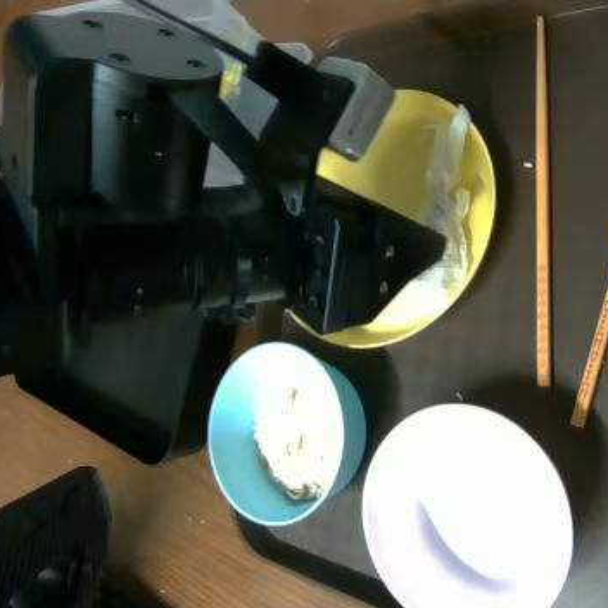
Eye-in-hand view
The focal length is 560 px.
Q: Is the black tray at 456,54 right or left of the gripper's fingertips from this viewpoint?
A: Right
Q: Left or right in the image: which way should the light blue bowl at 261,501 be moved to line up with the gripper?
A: Right
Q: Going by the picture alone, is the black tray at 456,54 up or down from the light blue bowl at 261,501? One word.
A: Up
